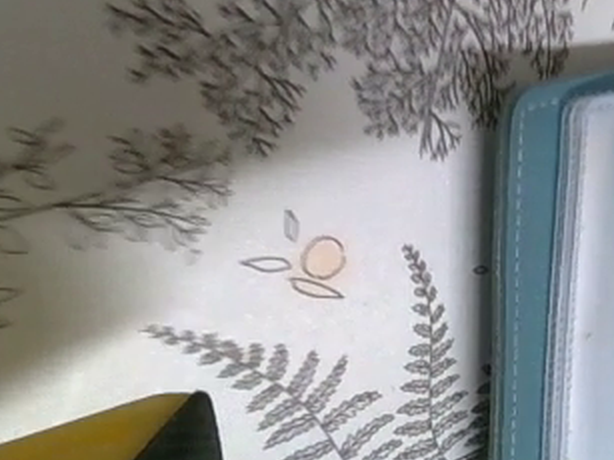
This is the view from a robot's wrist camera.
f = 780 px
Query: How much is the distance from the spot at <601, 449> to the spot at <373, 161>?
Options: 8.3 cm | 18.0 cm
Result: 8.3 cm
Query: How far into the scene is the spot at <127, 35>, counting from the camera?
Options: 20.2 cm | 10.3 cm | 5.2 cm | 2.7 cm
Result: 10.3 cm
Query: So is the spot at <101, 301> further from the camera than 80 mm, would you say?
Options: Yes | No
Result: Yes
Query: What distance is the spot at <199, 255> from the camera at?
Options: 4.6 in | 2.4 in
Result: 4.6 in
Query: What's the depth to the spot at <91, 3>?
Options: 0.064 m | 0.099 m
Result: 0.099 m
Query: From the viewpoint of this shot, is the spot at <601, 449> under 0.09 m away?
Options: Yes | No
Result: No
